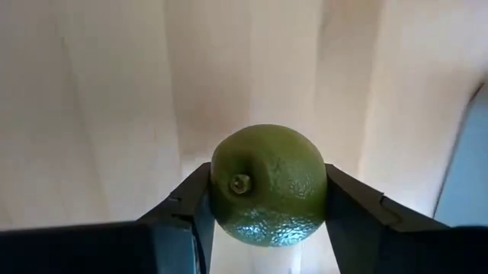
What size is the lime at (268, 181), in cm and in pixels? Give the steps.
Physical span ≈ 4.3 cm
Edge pixels: (268, 125), (268, 246)
Span in the image = 246 - 125 = 121 px
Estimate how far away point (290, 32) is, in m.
0.152
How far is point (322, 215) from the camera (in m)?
0.089
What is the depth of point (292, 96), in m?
0.166
